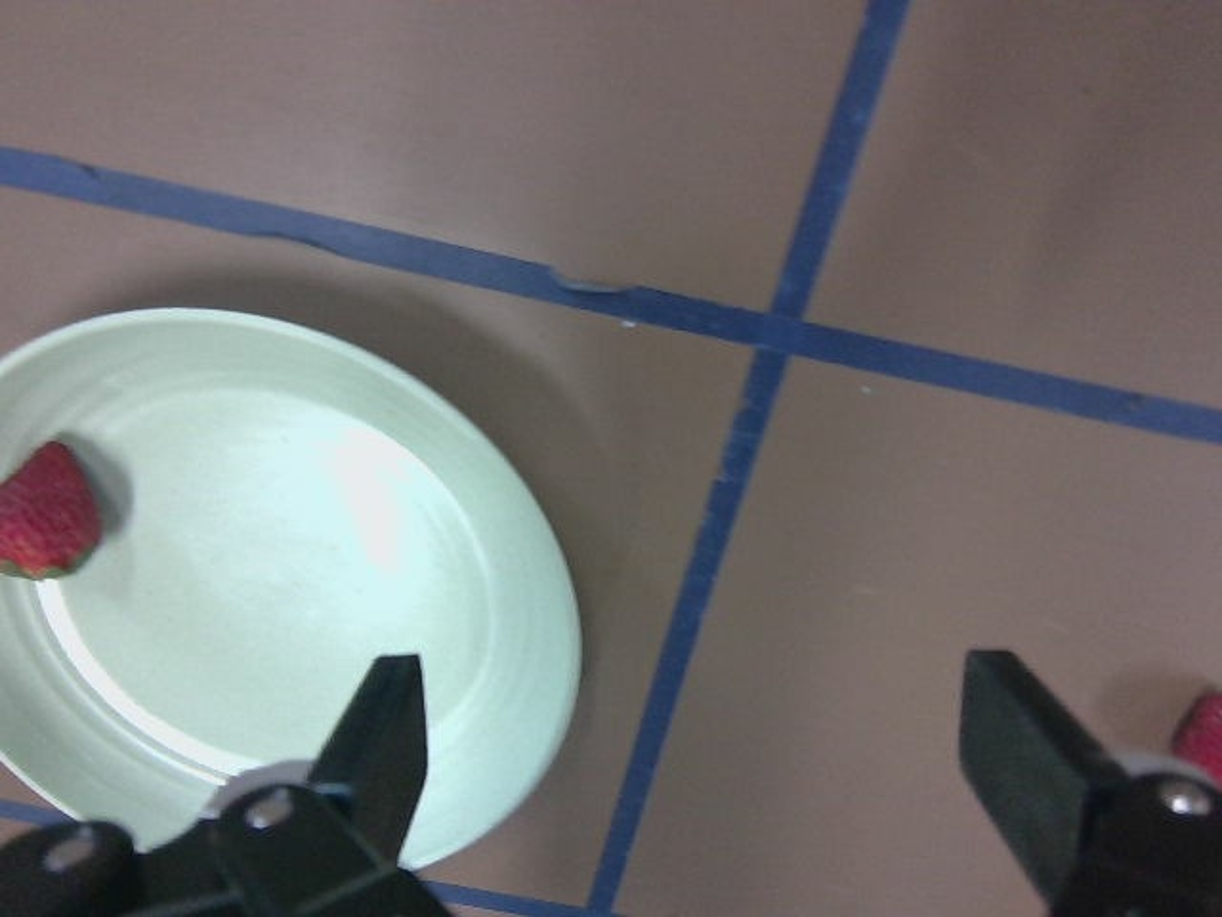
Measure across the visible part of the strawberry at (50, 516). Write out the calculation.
Actual size ~ 3.7 cm
Endpoints: (50, 442), (50, 575)
Size in the image = 575 - 442 = 133 px
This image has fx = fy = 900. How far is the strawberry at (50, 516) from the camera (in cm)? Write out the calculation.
Depth = focal length * actual size / size in the image = 900 * 3.7 / 133 = 25.0 cm
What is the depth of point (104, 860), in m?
0.09
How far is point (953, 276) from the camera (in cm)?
23.4
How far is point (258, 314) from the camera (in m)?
0.25
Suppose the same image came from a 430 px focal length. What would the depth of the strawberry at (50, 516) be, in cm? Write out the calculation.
Depth = focal length * actual size / size in the image = 430 * 3.7 / 133 = 12.0 cm
